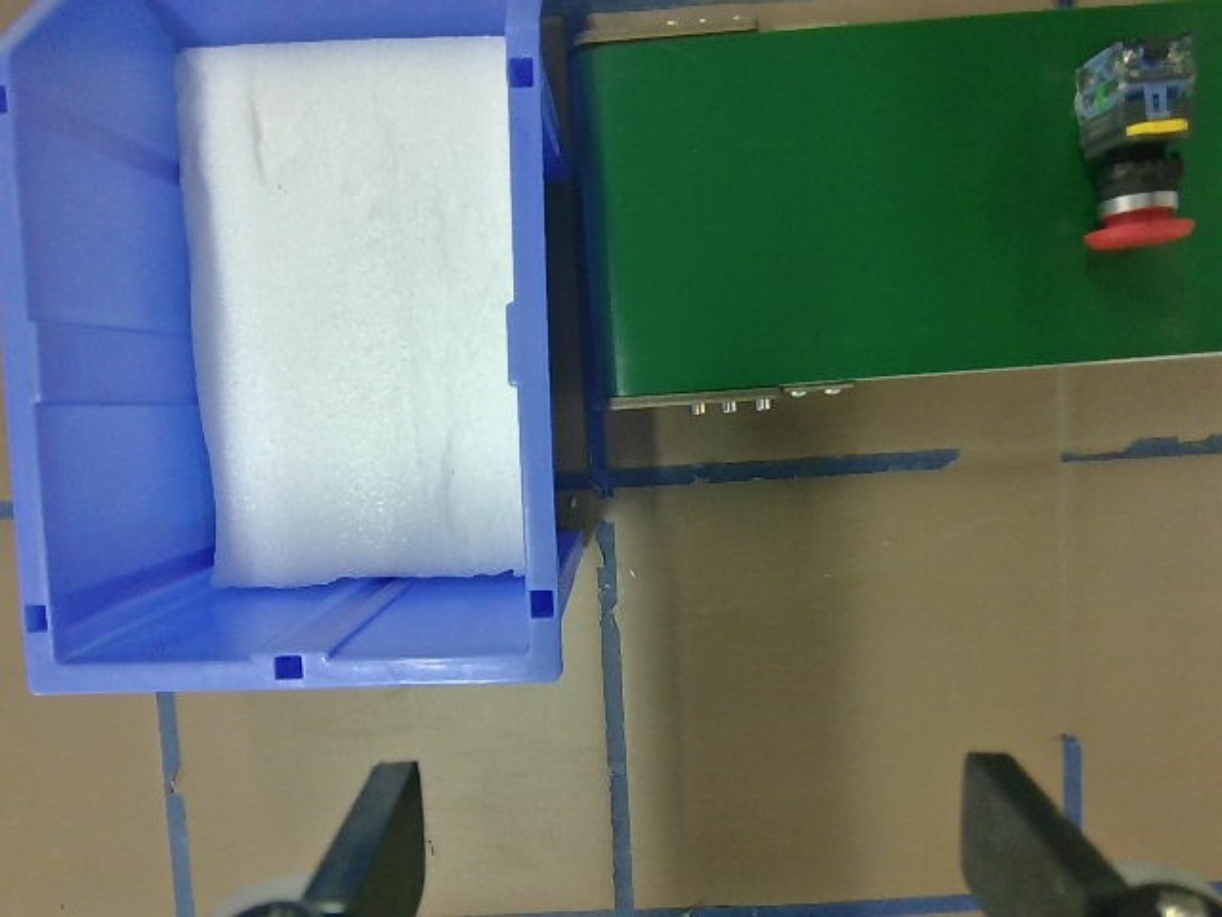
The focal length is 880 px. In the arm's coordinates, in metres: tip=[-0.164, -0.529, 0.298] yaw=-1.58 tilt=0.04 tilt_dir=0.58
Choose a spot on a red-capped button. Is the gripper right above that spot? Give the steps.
Red-capped button: pixel (1148, 228)
Where the gripper would land: (655, 534)
Error right in the picture: about 0.204 m
Error up in the picture: about 0.137 m
Picture right, in the arm's axes = (cos(yaw), sin(yaw)) = (cos(-1.58), sin(-1.58)) = (-0.009, -1.000)
Picture up, in the arm's axes = (-sin(yaw), cos(yaw)) = (1.000, -0.009)
Move = error right * picture right + error up * picture up = 0.204 * (-0.009, -1.000) + 0.137 * (1.000, -0.009) = (0.135, -0.205) m
Goal = tip + move = (-0.164, -0.529) + (0.135, -0.205) = (-0.029, -0.734) m
Distance to move = sqrt(0.135^2 + (-0.205)^2) = 0.245 m
Lined up (within 0.02 m)? 0.245 >= 0.02, so no
